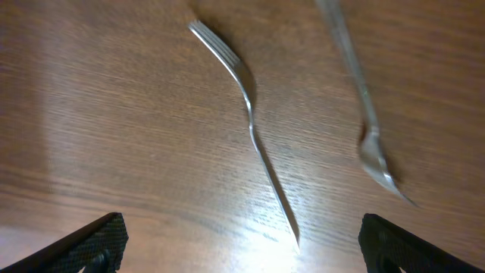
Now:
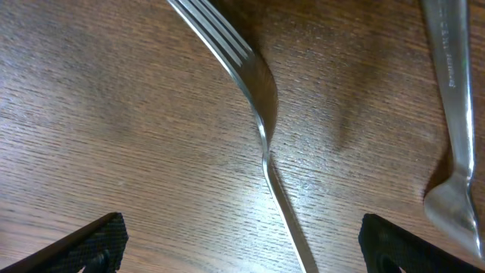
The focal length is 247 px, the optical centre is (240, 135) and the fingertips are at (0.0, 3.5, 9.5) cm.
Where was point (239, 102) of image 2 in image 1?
[233, 93]
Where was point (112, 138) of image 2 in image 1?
[149, 122]
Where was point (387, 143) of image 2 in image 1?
[327, 116]
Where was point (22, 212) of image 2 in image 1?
[76, 186]
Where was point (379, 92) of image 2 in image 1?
[316, 83]
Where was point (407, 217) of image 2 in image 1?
[350, 170]
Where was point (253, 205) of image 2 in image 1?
[245, 167]
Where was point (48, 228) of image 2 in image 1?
[94, 199]
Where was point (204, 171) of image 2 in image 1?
[211, 143]
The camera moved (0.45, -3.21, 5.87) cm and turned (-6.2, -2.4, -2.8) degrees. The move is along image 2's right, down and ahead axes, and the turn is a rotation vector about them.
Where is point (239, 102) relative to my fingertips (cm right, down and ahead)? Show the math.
In image 1: (233, 93)
Lens distortion: small
Corrected for the turn = (233, 93) rotated by (6.2, 2.4, 2.8) degrees = (246, 65)
Disparity in y = 65 − 102 = -37 px
Pixels from centre = 65 − 135 = -70 px
Depth = (focal length × move down − pixels from centre × move ahead) ÷ disparity = (247 × (-3.21) − (-70) × 5.87) ÷ (-37) = (-792.87 − (-410.9)) ÷ (-37) = -381.97 ÷ (-37) = 10.3 cm
Right of the camera = (x − centre x) × depth ÷ focal length = (239 − 240) × 10.3 ÷ 247 = 0.0 cm
Down from the camera = (y − centre y) × depth ÷ focal length = (102 − 135) × 10.3 ÷ 247 = -1.4 cm
From the fingertips = (right, down, depth) − fingertips = (0.0, -1.4, 10.3) − (0.0, 3.5, 9.5) = (0.0, -4.9, 0.8) cm
Between the fingers? no
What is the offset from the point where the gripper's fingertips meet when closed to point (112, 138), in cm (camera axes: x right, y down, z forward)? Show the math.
In image 1: (149, 122)
Lens distortion: small
Corrected for the turn = (149, 122) rotated by (6.2, 2.4, 2.8) degrees = (161, 91)
Disparity in x = 161 − 112 = 49 px
Pixels from centre = 161 − 240 = -79 px
Depth = (focal length × move right − pixels from centre × move ahead) ÷ disparity = (247 × 0.45 − (-79) × 5.87) ÷ 49 = (111.15 − (-463.73)) ÷ 49 = 574.88 ÷ 49 = 11.7 cm
Right of the camera = (x − centre x) × depth ÷ focal length = (112 − 240) × 11.7 ÷ 247 = -6.1 cm
Down from the camera = (y − centre y) × depth ÷ focal length = (138 − 135) × 11.7 ÷ 247 = 0.1 cm
From the fingertips = (right, down, depth) − fingertips = (-6.1, 0.1, 11.7) − (0.0, 3.5, 9.5) = (-6.1, -3.4, 2.2) cm
Between the fingers? no
